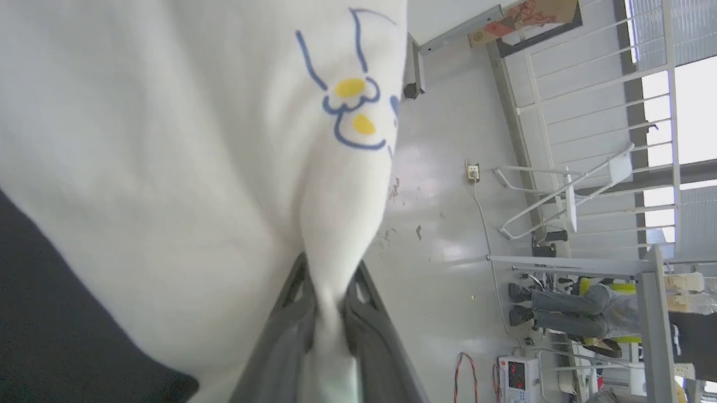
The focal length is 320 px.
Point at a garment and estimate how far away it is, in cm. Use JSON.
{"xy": [597, 313], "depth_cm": 209.6}
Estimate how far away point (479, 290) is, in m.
1.794
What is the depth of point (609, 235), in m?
2.926
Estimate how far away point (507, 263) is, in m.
2.194
